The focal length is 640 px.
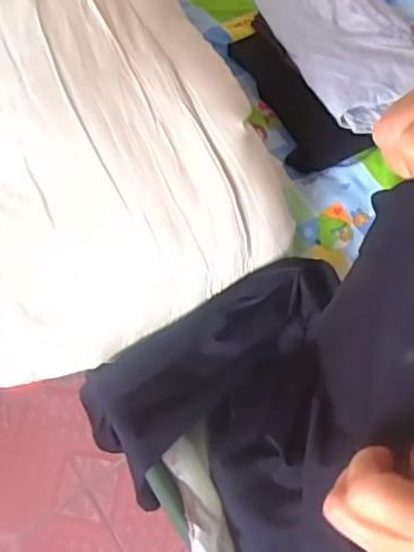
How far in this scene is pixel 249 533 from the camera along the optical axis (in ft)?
2.21

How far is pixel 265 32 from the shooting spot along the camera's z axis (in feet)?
3.30

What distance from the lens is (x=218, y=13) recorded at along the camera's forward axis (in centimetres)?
101.5

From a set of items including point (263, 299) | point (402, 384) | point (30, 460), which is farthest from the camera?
point (30, 460)

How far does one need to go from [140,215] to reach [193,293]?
11.9cm

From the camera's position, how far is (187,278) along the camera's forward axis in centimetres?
72.7

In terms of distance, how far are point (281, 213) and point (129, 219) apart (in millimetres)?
190

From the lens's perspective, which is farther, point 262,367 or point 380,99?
point 380,99

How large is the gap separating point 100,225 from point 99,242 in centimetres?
1.8

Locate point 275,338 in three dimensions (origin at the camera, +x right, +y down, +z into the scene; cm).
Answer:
(8.4, 7.5, 76.1)

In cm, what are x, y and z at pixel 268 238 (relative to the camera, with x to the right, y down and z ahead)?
(7.6, -4.5, 75.9)

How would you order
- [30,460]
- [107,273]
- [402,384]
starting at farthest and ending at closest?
[30,460]
[107,273]
[402,384]

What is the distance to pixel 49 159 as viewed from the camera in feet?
2.27

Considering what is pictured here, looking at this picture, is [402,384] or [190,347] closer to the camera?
[402,384]

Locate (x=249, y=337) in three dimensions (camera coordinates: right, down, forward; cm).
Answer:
(5.3, 7.3, 75.7)

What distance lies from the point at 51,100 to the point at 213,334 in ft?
1.04

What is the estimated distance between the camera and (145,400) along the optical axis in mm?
700

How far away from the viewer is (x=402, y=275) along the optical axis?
323mm

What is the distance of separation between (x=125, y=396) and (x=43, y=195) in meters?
0.23

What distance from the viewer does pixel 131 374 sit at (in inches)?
27.97

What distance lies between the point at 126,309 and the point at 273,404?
19.8 centimetres

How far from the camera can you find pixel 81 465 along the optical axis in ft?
4.02
